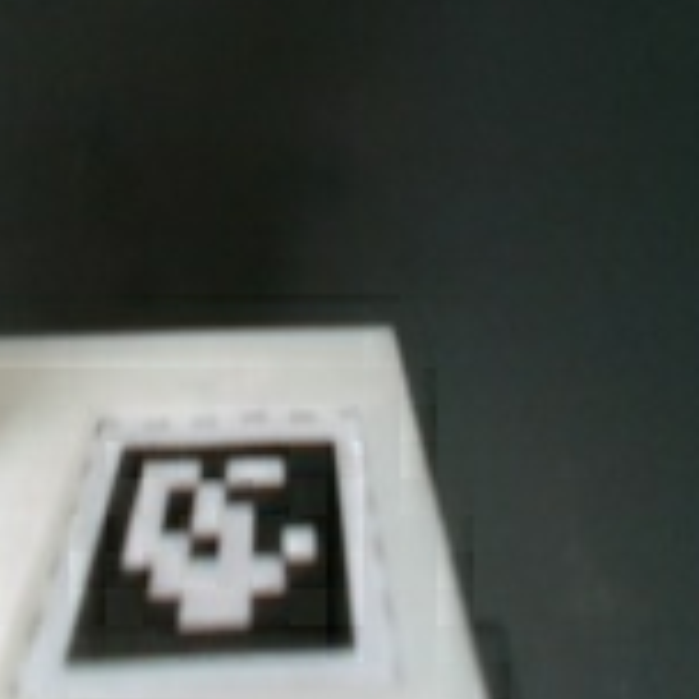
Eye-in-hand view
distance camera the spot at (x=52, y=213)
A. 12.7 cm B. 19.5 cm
A

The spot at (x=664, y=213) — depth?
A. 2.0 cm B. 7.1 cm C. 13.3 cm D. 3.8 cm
C

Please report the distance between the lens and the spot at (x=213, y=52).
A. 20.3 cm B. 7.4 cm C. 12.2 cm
C

